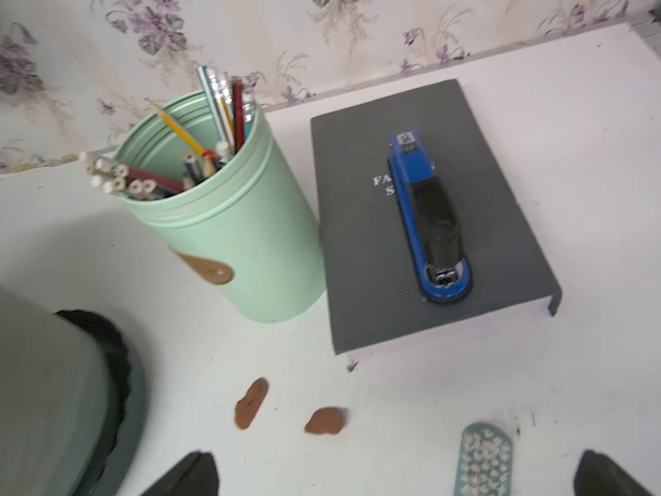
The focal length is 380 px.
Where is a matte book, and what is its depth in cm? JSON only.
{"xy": [355, 249], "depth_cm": 32.0}
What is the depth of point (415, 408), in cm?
28.5
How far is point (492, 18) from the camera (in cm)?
51.5
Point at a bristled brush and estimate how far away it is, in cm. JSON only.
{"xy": [483, 484], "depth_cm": 25.2}
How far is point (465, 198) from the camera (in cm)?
32.9
